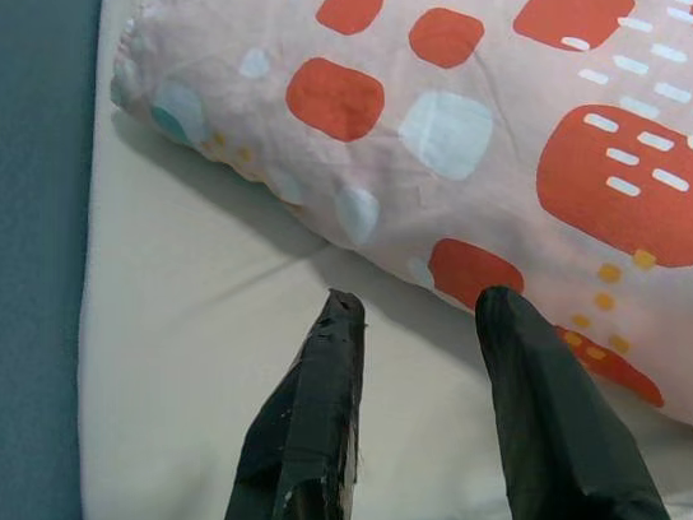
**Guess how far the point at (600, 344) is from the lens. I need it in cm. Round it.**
26 cm.

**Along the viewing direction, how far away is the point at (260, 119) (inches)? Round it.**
Maybe 14 in.

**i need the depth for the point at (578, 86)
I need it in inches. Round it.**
Around 10 in.

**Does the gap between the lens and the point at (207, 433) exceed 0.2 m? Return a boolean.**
true

